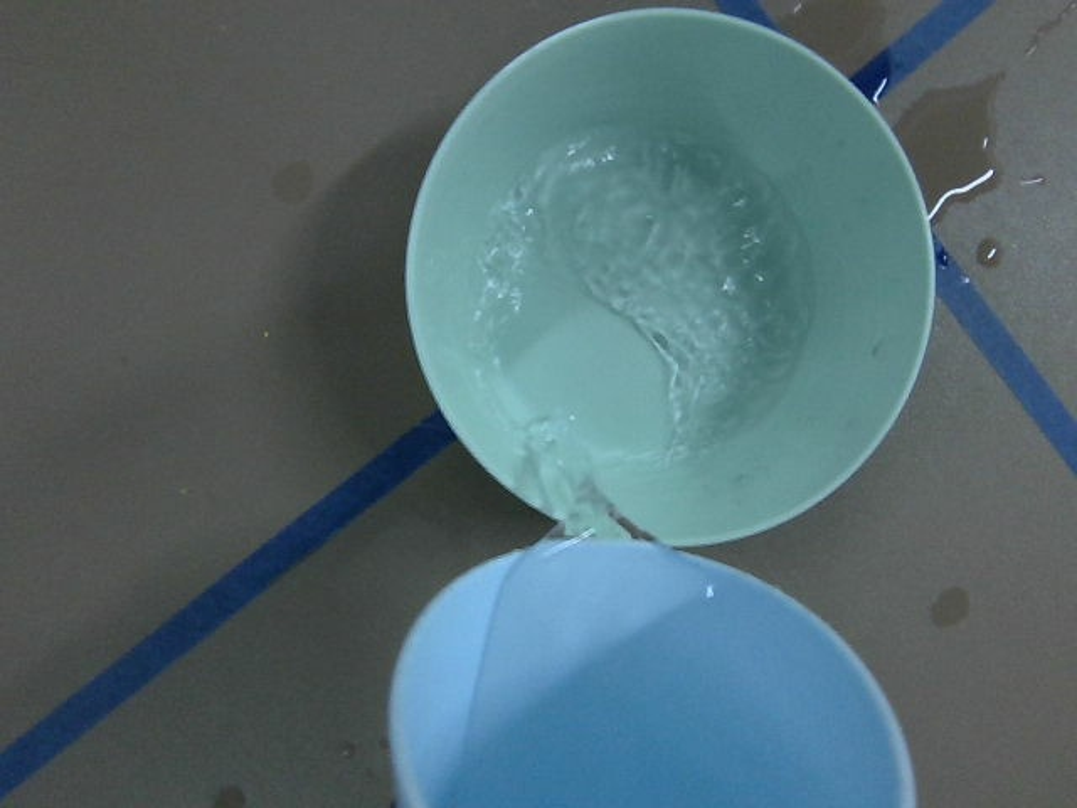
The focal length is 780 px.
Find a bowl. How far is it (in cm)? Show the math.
Location: (874, 394)
Endpoints: (406, 277), (933, 277)
Size in pixels = 933 - 406 = 527 px
Real size: about 12.0 cm
Depth = focal length * real size / size in pixels = 780 * 12.0 / 527 = 17.8 cm
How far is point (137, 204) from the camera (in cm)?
20.8
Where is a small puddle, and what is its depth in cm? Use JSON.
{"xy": [960, 169], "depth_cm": 22.4}
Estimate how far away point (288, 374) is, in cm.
21.2
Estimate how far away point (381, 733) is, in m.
0.213
